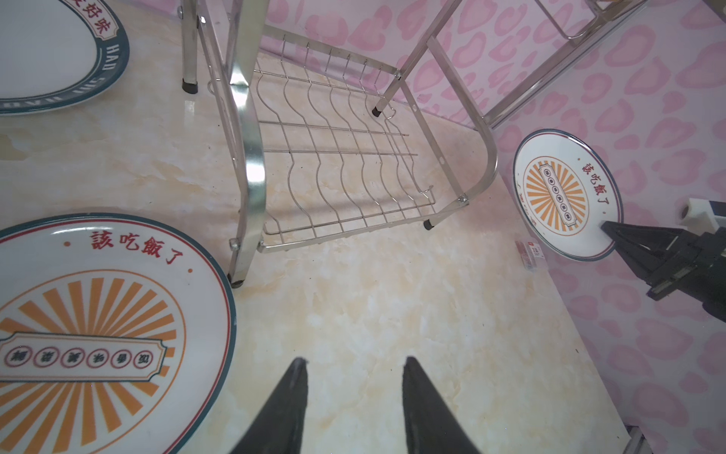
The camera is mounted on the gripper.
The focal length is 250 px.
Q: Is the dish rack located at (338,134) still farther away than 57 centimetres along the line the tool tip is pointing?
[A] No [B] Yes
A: A
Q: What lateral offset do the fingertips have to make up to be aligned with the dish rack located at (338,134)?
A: Left 0.018 metres
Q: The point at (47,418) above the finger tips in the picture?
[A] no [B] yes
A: A
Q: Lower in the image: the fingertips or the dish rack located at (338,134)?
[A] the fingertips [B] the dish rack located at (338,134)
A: A
